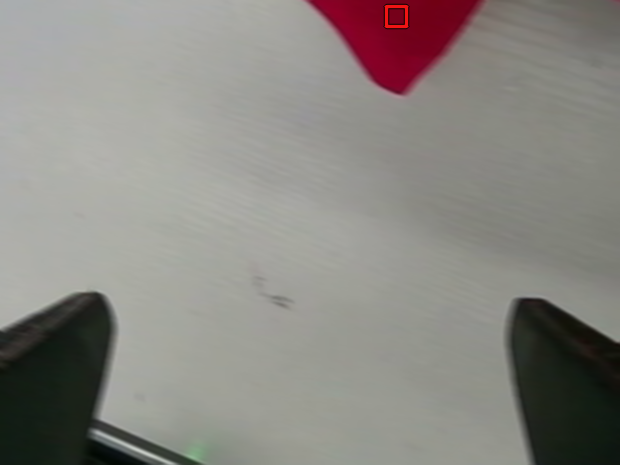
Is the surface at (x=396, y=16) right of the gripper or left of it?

Confirmed: right.

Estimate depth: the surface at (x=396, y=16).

Close to 0.195 m.

